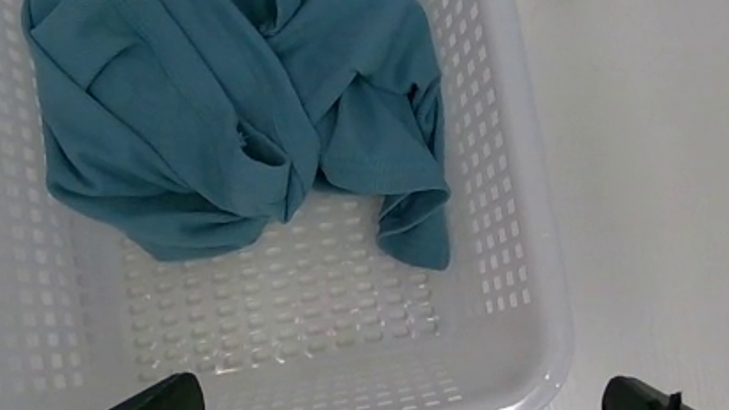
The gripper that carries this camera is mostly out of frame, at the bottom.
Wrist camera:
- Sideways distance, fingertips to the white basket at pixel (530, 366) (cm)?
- 5.0 cm right
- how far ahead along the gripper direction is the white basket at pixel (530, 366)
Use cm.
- 9.1 cm
